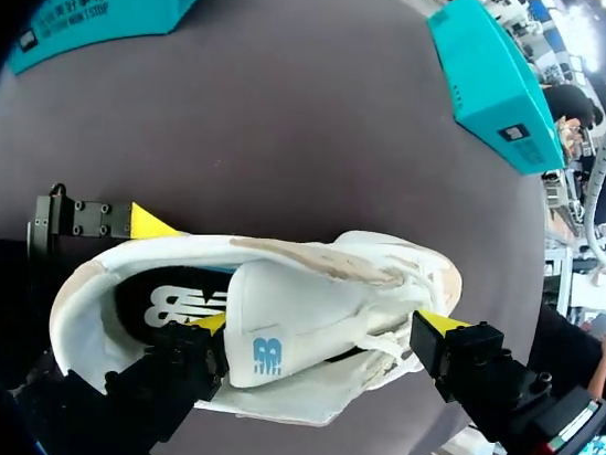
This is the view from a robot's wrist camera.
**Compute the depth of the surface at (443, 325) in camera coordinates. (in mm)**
About 80 millimeters.

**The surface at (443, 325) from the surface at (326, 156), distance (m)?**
The distance is about 0.168 meters.

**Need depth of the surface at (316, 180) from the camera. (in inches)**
The camera is 7.8 inches from the surface at (316, 180).

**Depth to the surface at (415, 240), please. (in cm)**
Its depth is about 23.4 centimeters.

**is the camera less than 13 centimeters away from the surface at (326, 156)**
No

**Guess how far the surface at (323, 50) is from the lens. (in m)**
0.211 meters or so.

